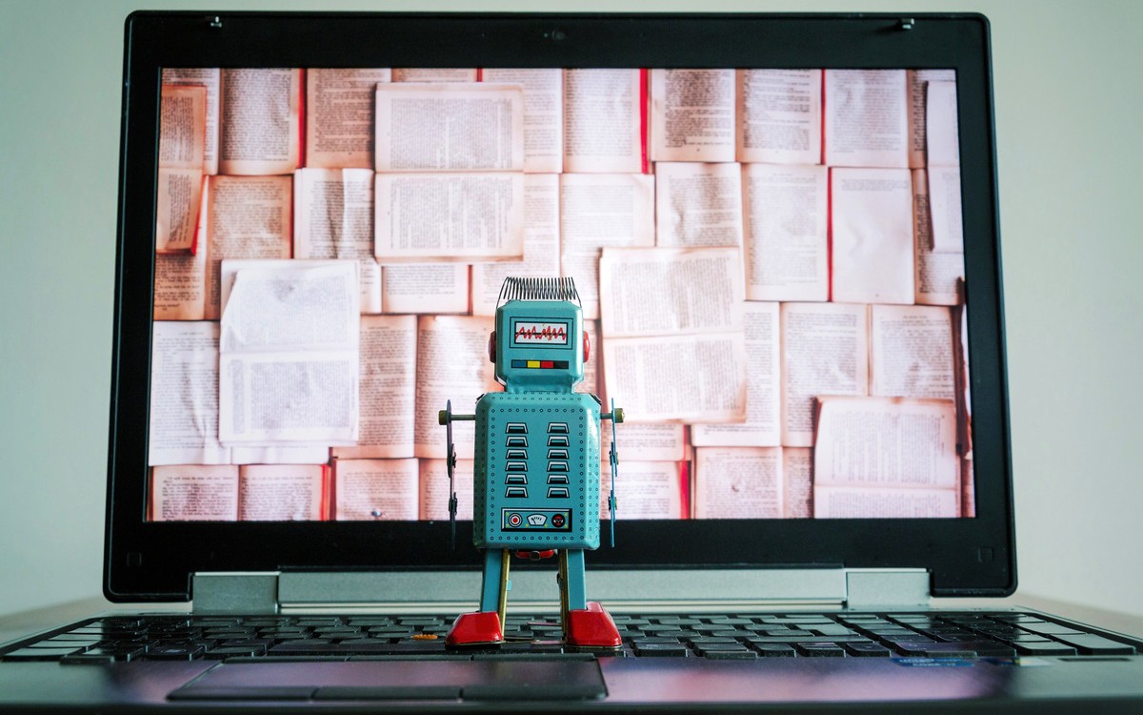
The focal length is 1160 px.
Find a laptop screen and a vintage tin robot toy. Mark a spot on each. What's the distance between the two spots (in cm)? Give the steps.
Laptop screen: at (602, 185), depth ≈ 47.9 cm
Vintage tin robot toy: at (536, 459), depth ≈ 38.2 cm
Offset in the image plane ≈ 10.8 cm
Depth offset = 47.9 − 38.2 = 9.7 cm
Total distance = √(offset in the image plane² + depth offset²) = √(10.8² + 9.7²) = 14.5 cm
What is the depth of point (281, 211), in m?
0.475
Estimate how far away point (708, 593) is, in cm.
45.6
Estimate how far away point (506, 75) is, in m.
0.483
